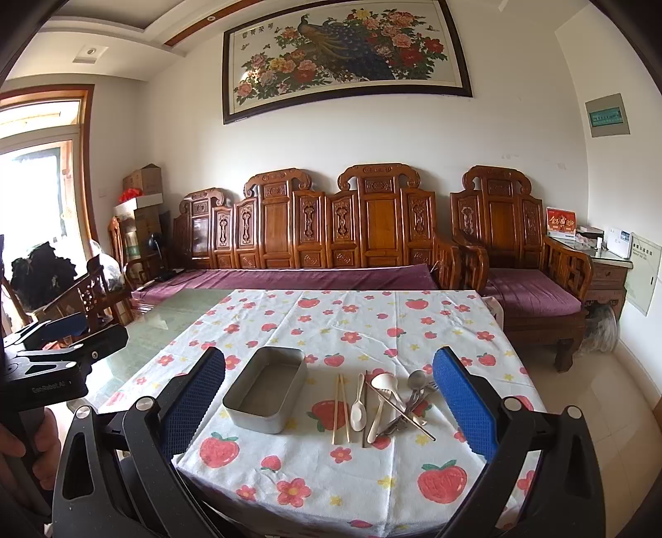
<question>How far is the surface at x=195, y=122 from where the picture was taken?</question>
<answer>Roughly 5.4 ft.</answer>
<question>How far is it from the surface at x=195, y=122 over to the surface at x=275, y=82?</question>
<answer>Roughly 2.6 ft.</answer>
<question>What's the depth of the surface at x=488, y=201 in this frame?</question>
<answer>Roughly 4.4 ft.</answer>
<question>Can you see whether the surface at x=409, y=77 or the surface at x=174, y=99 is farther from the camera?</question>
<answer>The surface at x=174, y=99.</answer>
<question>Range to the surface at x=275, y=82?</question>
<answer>Roughly 4.6 ft.</answer>
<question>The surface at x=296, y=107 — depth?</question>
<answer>Roughly 4.8 ft.</answer>
